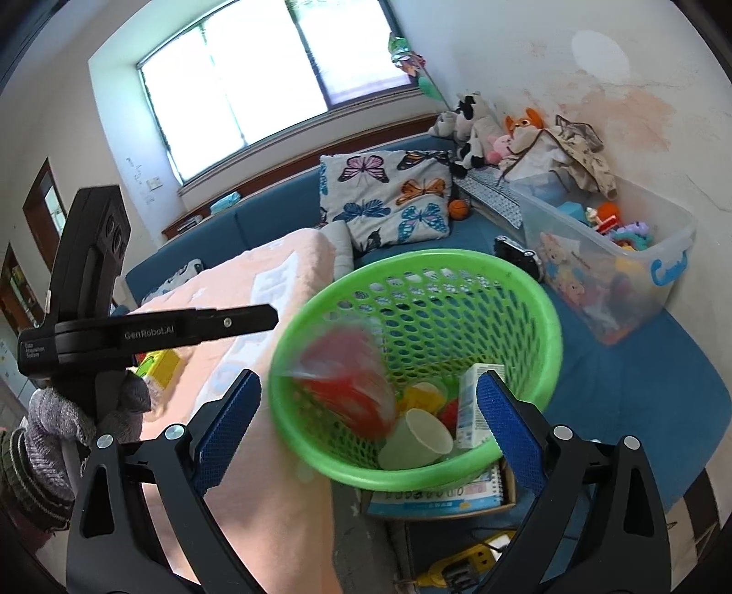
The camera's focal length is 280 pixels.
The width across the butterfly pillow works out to 0.583 m.
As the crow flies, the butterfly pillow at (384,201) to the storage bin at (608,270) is 0.909 m.
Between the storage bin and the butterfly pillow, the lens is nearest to the storage bin.
